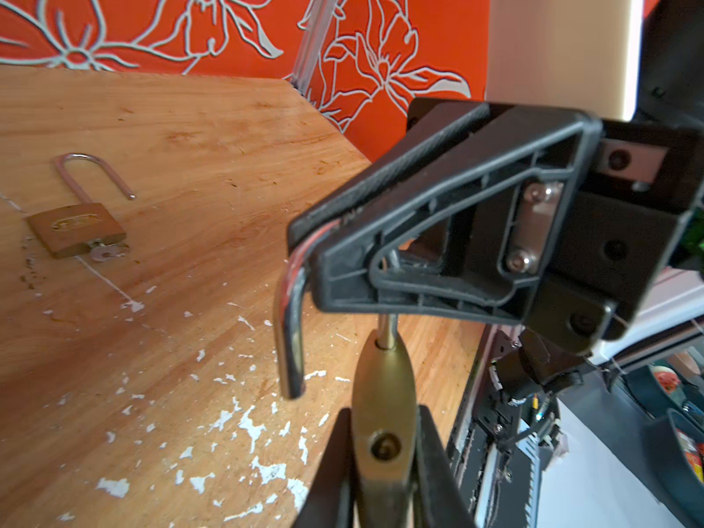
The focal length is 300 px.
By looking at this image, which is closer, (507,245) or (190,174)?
(507,245)

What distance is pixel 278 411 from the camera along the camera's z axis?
311 mm

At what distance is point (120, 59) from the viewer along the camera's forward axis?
1.684 ft

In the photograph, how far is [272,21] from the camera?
0.649 m

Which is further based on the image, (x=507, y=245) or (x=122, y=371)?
(x=122, y=371)

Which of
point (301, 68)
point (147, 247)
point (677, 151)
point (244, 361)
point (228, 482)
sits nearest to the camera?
point (677, 151)

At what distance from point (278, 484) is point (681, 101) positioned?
35.9 centimetres

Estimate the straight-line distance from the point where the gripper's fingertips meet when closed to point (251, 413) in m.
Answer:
0.245

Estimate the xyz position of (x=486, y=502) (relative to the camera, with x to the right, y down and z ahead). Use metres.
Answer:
(0.161, 0.265, 0.347)

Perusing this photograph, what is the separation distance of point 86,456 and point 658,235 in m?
0.354

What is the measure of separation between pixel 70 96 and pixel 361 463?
0.575m

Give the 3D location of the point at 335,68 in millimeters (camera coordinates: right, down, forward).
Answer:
(-40, -473, 758)

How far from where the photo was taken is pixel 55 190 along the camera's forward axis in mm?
345

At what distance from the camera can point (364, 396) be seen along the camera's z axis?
0.081 meters

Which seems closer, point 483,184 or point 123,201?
point 483,184

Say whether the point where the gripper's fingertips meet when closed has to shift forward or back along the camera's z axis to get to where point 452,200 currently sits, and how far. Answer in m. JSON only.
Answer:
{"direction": "back", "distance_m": 0.021}

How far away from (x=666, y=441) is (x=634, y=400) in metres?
0.128

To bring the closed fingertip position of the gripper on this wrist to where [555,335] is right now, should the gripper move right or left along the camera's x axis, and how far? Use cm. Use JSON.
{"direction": "right", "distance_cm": 6.2}

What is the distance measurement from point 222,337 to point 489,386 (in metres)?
0.384

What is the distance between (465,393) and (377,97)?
0.648 m

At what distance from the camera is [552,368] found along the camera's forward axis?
1.204 ft

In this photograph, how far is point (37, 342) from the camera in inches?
10.52

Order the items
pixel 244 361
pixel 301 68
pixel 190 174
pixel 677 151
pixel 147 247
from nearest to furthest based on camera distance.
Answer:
pixel 677 151 → pixel 244 361 → pixel 147 247 → pixel 190 174 → pixel 301 68

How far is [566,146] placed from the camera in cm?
7.6

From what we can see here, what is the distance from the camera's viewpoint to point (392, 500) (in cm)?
6.7

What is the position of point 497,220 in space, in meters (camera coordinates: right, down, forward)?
(0.046, -0.013, 0.088)

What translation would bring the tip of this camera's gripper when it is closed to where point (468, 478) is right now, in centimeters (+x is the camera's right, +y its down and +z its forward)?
(13.6, 19.6, 26.2)
